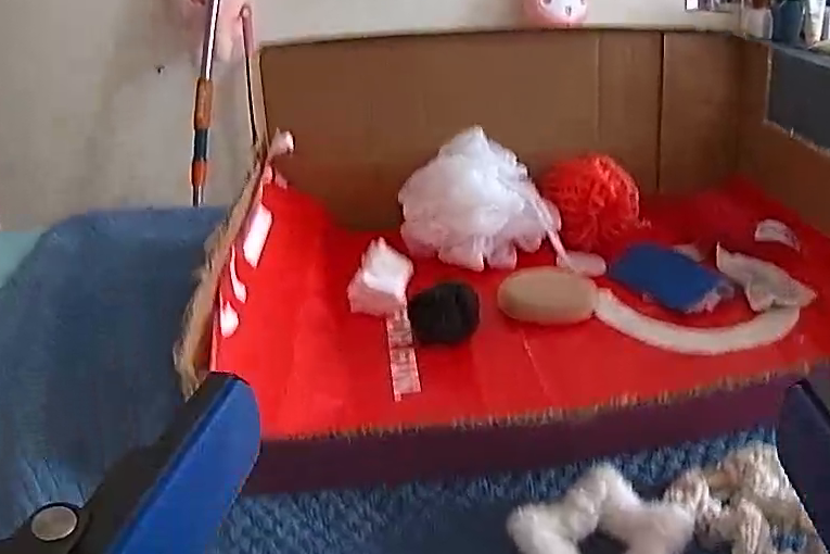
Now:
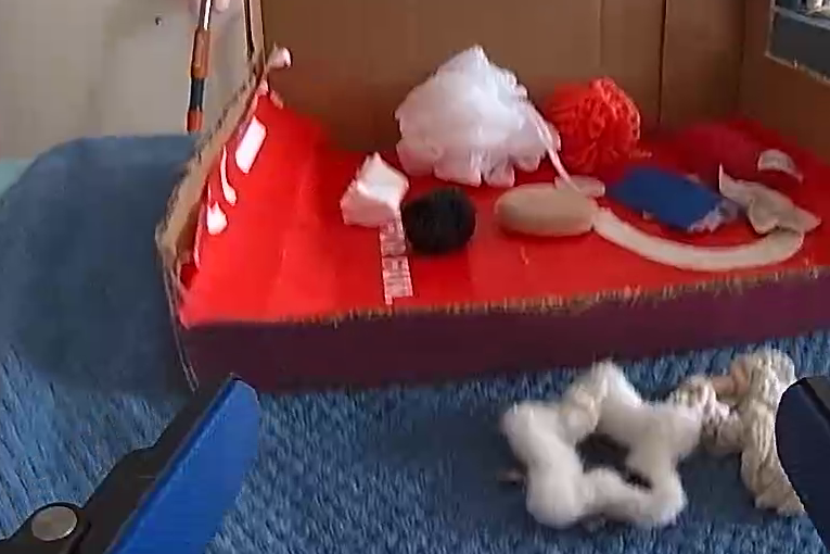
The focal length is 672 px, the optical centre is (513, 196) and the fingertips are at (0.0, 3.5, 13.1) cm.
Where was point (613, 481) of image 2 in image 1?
out of view
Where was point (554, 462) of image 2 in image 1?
out of view
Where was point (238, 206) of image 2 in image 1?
[248, 304]
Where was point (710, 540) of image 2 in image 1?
out of view
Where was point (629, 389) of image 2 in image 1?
[627, 488]
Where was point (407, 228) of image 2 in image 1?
[413, 318]
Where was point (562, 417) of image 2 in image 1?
[564, 518]
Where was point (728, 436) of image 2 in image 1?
[720, 531]
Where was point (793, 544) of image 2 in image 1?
out of view
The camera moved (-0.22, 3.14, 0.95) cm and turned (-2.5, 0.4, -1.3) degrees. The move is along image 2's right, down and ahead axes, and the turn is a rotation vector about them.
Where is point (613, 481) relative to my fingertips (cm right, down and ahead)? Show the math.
Same point in image 1: out of view, so can't triangulate
Depth by eye: about 19.0 cm
Right of the camera: about 3.0 cm
Down from the camera: about 8.7 cm
From the fingertips = (right, down, depth) - fingertips = (3.0, 8.7, 19.0) - (0.0, 3.5, 13.1) = (3.0, 5.2, 5.9) cm
Between the fingers? no
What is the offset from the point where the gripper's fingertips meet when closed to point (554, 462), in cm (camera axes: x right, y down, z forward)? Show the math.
Same point in image 1: out of view, so can't triangulate
Depth by eye: about 19.4 cm
Right of the camera: about 1.3 cm
Down from the camera: about 8.1 cm
From the fingertips = (right, down, depth) - fingertips = (1.3, 8.1, 19.4) - (0.0, 3.5, 13.1) = (1.3, 4.6, 6.3) cm
Between the fingers? no
